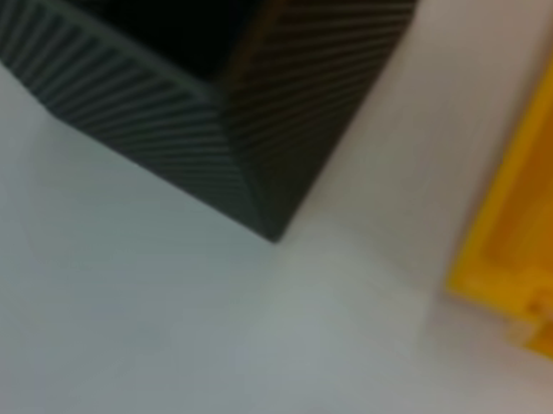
- Now find how far pixel x=460, y=180 is from pixel x=242, y=70. Give it in inches. Round it.
- Just about 4 inches.
- From where this photo was taken, how far away is pixel x=486, y=170? Give it in inches. Round it.
- Approximately 9 inches.
- pixel x=242, y=70 further than 9 inches from cam
- no
- distance camera pixel x=423, y=46
Give it in inches. Round it.
- It's about 9 inches away.
